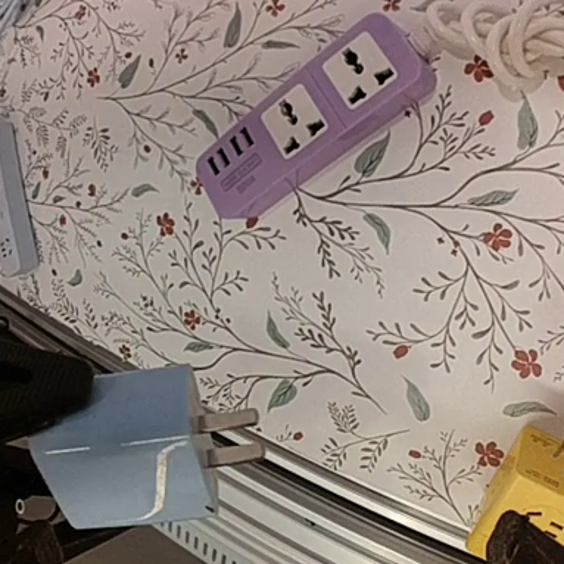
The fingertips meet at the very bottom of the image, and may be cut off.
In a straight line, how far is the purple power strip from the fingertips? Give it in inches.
9 in

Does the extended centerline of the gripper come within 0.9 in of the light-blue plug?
no

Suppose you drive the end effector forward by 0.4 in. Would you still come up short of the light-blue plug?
yes

